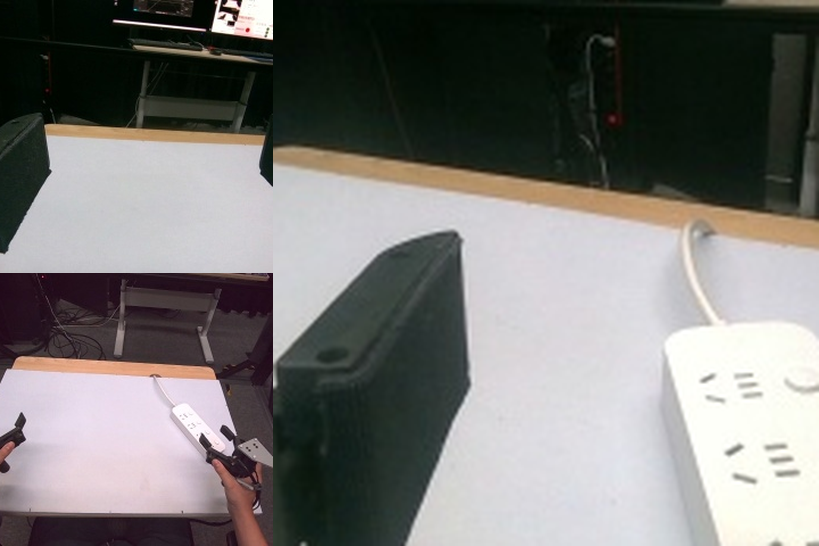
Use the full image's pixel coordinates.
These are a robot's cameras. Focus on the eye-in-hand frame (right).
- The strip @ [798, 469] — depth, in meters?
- about 0.221 m
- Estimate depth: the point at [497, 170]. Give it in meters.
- about 1.825 m
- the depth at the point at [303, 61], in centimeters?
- about 151.6 cm
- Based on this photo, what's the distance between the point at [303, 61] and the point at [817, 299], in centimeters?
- about 141.3 cm
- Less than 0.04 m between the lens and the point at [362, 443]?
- no
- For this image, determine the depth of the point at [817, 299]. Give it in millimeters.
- about 377 mm
